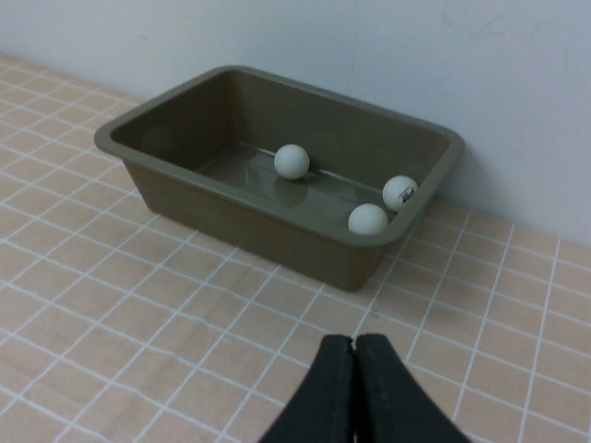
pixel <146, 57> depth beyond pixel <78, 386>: 322 mm
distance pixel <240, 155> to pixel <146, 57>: 188 mm
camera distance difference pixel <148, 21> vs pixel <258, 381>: 283 mm
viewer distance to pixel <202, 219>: 540 mm
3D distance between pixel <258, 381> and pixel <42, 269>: 233 mm
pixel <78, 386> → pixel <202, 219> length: 184 mm
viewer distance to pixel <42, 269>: 522 mm
